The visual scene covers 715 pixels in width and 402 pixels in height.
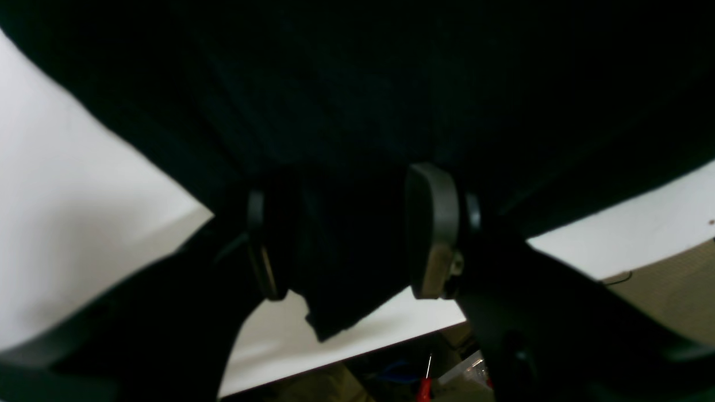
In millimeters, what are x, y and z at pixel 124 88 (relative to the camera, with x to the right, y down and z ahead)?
(-80, -39, 107)

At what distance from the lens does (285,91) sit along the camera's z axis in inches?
4.36

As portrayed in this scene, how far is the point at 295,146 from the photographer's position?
0.12 m

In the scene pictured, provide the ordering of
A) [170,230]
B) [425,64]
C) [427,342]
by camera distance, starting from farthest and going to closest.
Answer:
[427,342], [170,230], [425,64]

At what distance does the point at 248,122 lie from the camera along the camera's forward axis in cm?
11.5

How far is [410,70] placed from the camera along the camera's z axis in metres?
0.11

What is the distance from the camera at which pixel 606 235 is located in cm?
15.3

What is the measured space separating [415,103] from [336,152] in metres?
0.03

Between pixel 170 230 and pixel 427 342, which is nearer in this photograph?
pixel 170 230

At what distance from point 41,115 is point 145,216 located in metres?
0.06

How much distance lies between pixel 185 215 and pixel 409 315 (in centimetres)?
12.8

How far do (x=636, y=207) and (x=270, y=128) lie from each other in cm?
16.8

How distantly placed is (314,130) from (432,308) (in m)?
0.12

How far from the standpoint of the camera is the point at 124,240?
15.6 centimetres

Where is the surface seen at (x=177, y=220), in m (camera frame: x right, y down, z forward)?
(-0.085, 0.009, 0.148)

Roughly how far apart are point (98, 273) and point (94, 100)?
10.7 centimetres

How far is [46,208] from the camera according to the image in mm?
147

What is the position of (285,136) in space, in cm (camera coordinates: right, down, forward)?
(-2.7, -2.4, 11.8)

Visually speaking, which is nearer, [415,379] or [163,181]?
[163,181]

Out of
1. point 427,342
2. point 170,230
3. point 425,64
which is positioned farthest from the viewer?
point 427,342

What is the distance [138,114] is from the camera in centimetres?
11.0

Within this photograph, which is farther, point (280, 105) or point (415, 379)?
point (415, 379)

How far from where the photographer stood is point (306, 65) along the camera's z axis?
0.348 feet
